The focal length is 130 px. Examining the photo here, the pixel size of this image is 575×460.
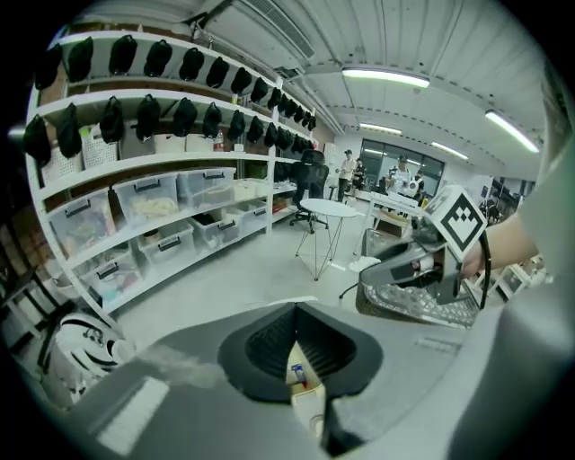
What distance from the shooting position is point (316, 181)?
5.644 feet

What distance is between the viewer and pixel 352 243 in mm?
1929

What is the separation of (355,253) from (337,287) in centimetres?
68.8

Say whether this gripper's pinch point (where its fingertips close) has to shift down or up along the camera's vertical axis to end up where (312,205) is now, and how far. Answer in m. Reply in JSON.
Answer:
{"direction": "up", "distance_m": 0.291}

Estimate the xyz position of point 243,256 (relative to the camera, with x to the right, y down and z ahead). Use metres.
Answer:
(-0.519, 0.238, 1.417)

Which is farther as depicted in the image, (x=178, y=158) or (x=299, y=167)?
(x=299, y=167)

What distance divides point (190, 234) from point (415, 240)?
4.059 feet

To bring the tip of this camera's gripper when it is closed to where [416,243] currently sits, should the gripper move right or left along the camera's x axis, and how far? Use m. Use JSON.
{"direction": "right", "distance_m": 0.185}

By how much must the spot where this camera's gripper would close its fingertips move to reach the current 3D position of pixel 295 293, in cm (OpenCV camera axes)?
(2.8, 44.8, 99.1)

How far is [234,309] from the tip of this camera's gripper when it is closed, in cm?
102.1

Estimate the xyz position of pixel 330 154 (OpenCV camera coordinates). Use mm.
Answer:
(1275, -2620, 3933)

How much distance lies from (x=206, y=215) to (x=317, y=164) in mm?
1420

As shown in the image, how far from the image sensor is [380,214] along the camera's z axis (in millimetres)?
1355

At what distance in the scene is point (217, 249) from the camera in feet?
3.970

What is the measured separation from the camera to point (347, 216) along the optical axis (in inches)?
36.76

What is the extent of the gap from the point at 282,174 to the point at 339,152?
4134 mm

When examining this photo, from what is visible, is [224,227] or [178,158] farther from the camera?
[224,227]

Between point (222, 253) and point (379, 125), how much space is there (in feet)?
15.550

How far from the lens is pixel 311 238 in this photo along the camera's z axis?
6.351ft

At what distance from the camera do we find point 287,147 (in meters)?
1.575

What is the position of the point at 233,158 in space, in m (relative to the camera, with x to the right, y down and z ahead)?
(-0.510, -0.675, 1.055)

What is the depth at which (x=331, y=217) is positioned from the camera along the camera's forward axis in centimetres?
271.7

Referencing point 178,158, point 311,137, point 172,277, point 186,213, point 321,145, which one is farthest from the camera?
point 321,145

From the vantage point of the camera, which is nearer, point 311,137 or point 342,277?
point 342,277

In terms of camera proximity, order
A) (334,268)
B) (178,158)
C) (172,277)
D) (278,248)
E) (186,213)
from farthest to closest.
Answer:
(278,248), (334,268), (172,277), (186,213), (178,158)

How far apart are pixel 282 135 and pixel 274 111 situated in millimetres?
279

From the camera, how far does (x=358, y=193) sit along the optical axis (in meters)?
4.856
